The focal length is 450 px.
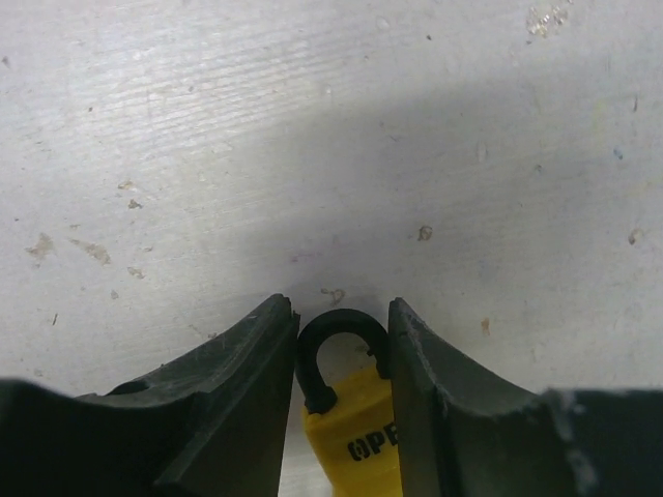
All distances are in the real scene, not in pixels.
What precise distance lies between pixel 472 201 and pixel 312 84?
0.065 metres

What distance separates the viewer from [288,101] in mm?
139

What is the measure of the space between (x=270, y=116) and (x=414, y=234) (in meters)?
0.060

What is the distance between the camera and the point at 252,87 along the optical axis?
0.137 m

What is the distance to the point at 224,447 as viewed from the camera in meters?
0.073

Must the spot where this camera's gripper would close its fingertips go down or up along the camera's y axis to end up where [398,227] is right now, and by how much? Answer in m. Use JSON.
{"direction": "up", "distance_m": 0.026}

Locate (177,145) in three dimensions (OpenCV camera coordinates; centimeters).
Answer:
(-4.7, -3.2, 14.1)

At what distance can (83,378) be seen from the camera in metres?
0.159

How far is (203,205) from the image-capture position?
14.6 cm

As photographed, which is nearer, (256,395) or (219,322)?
(256,395)

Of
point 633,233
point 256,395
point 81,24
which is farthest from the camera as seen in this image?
point 633,233

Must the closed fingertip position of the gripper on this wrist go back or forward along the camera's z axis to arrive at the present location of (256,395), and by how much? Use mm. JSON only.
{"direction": "back", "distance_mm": 56}

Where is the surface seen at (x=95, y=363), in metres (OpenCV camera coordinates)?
(-0.081, 0.040, 0.158)

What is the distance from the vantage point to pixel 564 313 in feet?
0.531

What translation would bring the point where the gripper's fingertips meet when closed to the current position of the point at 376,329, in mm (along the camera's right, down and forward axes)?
(13, 9, 4)

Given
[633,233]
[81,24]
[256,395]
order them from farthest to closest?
[633,233]
[81,24]
[256,395]

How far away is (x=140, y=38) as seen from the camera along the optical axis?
0.435ft

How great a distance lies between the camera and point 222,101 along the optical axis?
0.453 feet

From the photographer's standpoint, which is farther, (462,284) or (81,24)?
(462,284)

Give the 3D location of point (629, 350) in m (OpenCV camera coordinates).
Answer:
(0.116, 0.040, 0.167)

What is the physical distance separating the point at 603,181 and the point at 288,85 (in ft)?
0.364

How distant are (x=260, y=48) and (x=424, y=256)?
84 mm

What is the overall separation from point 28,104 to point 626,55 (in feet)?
0.609

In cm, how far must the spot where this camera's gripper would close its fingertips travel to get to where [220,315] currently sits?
4.1

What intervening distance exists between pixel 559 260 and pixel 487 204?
3.5 centimetres

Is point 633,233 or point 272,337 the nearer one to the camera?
point 272,337

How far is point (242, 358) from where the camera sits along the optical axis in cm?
9.2
